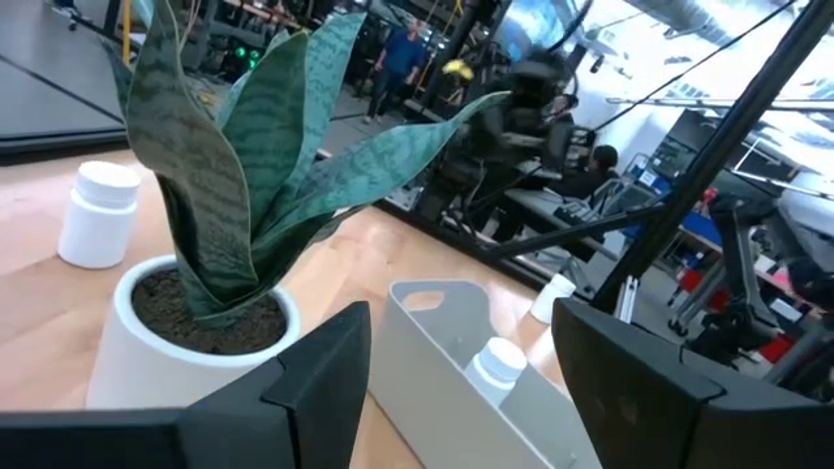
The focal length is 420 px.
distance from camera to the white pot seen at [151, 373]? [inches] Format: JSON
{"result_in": 7.7}
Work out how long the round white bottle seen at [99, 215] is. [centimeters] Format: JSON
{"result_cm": 7.9}
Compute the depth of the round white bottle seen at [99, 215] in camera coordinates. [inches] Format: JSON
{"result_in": 11.6}
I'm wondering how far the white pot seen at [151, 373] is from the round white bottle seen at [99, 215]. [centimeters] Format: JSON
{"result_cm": 16.2}
